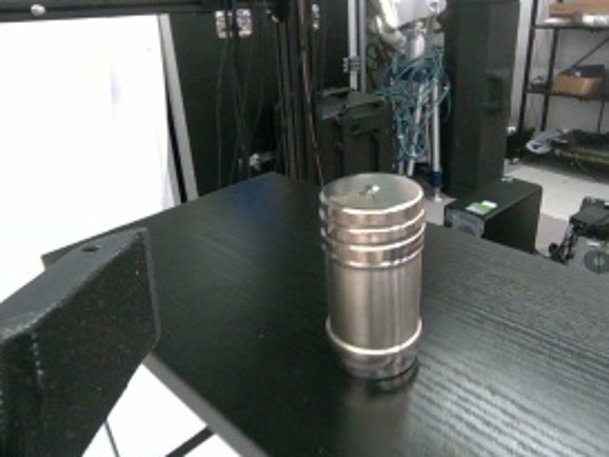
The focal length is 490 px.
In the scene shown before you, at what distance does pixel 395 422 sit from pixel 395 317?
0.040 m

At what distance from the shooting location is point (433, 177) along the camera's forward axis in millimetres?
2503

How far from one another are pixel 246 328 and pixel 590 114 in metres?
3.192

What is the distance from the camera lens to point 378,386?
0.663 ft

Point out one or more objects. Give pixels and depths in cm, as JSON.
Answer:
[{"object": "cylinder", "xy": [373, 275], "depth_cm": 18.4}]

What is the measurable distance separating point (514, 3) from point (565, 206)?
1.018 metres

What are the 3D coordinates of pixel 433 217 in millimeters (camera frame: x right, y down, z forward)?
(624, -54, 2290)

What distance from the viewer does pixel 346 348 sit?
203 mm

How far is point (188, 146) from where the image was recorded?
6.545ft

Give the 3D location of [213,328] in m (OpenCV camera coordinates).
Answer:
(-0.045, 0.050, 0.246)

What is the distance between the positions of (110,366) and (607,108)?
3.278 meters

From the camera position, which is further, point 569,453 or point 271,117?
point 271,117

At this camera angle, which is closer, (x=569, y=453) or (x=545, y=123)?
(x=569, y=453)

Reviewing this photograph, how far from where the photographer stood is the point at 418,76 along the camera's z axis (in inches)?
89.05

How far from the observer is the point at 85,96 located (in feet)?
5.468

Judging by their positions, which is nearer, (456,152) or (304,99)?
(304,99)

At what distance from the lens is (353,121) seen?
199.3cm

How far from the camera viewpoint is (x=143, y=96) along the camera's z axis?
69.07 inches
